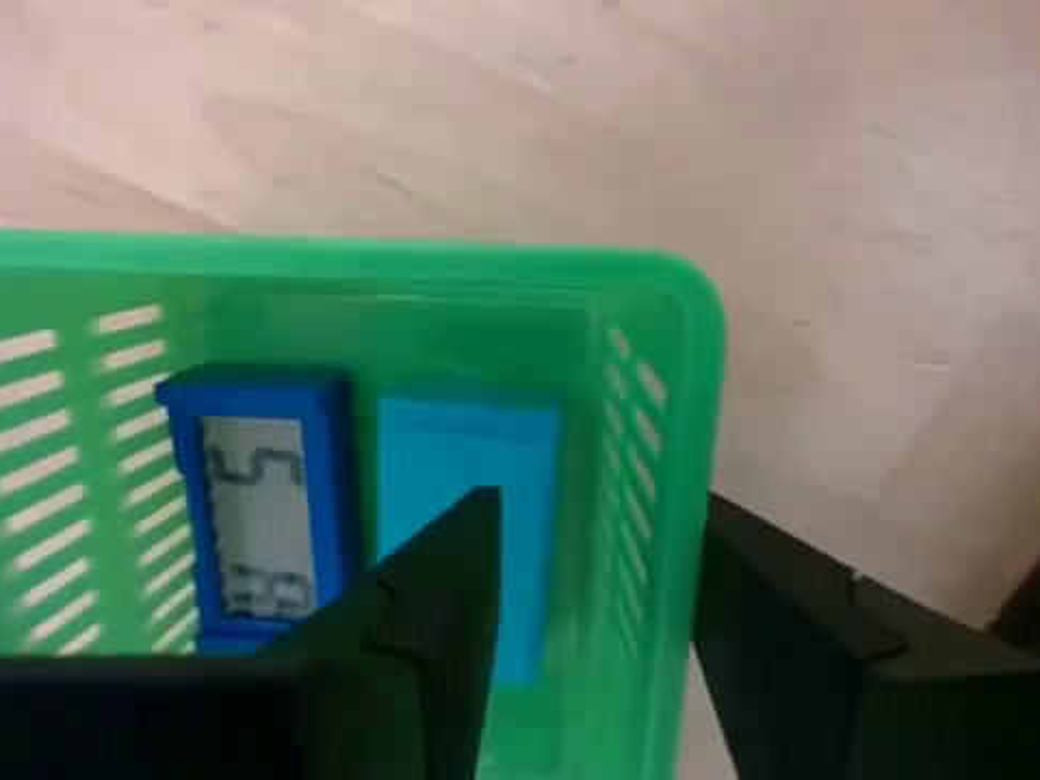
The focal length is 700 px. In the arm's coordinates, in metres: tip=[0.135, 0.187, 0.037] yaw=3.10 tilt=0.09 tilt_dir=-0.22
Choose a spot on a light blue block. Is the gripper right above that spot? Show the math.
Light blue block: pixel (482, 469)
Spot straight below the gripper: (587, 424)
Error right in the image: about -0.019 m
Error up in the image: about -0.002 m
Image right, in the arm's axes = (cos(yaw), sin(yaw)) = (cos(3.10), sin(3.10)) = (-0.999, 0.042)
Image up, in the arm's axes = (-sin(yaw), cos(yaw)) = (-0.042, -0.999)
Move = error right * image right + error up * image up = -0.019 * (-0.999, 0.042) + (-0.002) * (-0.042, -0.999) = (0.019, 0.001) m
Goal = tip + move = (0.135, 0.187) + (0.019, 0.001) = (0.154, 0.188) m
Distance to move = sqrt(0.019^2 + 0.001^2) = 0.019 m
Lined up (within 0.02 m)? 0.019 < 0.02, so yes
